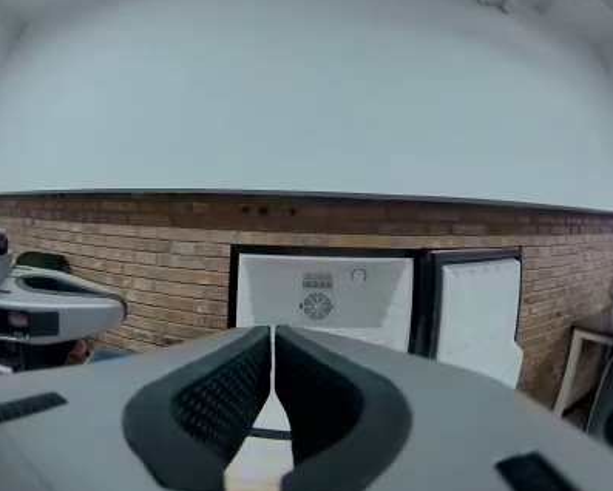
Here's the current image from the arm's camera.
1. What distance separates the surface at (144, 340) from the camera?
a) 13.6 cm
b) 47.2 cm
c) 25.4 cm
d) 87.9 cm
d)
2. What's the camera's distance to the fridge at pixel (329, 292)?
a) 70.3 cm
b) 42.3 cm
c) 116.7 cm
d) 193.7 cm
a)
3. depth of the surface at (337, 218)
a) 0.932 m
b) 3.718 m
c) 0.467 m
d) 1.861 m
a)
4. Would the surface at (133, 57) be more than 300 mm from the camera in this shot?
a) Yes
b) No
a)
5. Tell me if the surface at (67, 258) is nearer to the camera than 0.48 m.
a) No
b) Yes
a)
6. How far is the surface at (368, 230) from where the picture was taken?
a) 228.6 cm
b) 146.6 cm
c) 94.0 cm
c)
